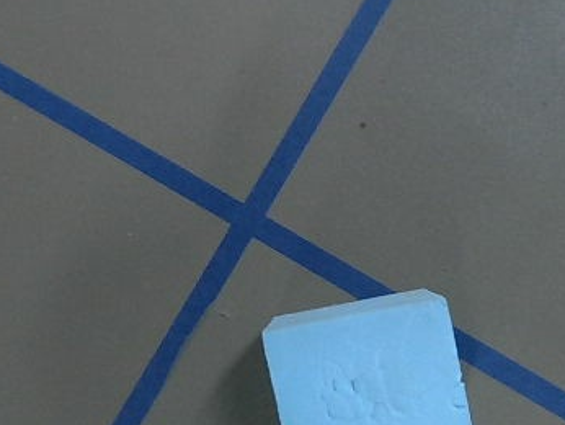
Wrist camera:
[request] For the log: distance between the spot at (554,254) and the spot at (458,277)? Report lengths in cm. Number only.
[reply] 3.8
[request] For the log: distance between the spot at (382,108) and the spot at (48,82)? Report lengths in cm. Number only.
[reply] 13.4
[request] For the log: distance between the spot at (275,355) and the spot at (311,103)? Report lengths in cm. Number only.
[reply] 10.7
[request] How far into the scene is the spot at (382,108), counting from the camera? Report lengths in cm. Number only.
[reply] 29.4
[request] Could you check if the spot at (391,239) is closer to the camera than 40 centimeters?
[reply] Yes
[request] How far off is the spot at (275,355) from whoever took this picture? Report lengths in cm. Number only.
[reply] 23.8
